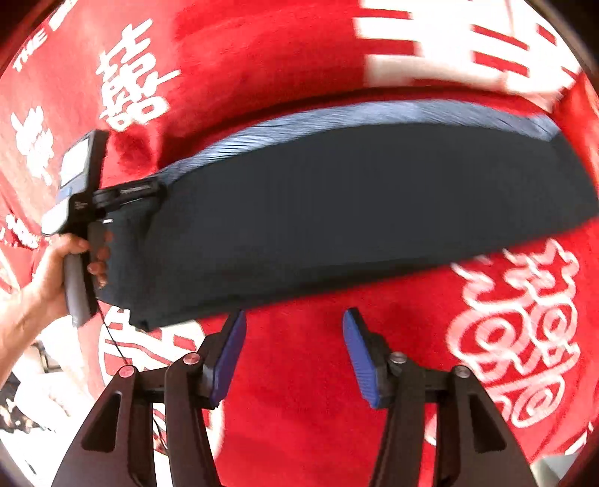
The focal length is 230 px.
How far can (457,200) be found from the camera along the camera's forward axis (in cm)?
12.5

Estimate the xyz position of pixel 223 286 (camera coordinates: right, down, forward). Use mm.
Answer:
(-54, 26, 167)

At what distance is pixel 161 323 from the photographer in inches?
7.19

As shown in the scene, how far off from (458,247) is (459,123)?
0.116 metres

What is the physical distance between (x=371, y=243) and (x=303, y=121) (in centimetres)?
12.9

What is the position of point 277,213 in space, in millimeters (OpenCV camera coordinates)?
(-12, -28, 165)

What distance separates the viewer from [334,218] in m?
0.150

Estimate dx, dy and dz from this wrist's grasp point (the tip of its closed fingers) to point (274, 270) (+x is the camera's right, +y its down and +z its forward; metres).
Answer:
(-0.015, -0.024, 0.026)

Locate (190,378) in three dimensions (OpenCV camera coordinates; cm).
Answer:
(-3.7, 4.5, 6.6)

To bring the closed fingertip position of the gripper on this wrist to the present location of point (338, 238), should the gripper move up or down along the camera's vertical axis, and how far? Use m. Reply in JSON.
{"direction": "up", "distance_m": 0.045}

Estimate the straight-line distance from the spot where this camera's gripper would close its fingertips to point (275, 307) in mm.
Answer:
27

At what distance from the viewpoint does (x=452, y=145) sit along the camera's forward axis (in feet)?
0.437

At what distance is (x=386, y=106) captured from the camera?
161 millimetres

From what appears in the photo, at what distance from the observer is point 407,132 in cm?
14.9

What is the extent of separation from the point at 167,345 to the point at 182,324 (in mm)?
32

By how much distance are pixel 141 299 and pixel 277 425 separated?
0.177 metres

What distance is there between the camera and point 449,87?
0.466 feet

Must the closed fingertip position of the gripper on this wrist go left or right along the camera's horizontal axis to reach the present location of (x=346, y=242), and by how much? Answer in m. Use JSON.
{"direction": "right", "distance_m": 0.033}

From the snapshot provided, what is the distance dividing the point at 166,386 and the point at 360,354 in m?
0.076

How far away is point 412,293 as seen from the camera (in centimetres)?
12.7

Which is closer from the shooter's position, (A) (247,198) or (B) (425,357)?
(B) (425,357)

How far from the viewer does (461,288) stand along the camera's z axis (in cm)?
11.6

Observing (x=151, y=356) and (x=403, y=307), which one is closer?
(x=403, y=307)

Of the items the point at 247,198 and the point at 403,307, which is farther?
the point at 247,198

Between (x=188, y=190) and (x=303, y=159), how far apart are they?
0.401 ft
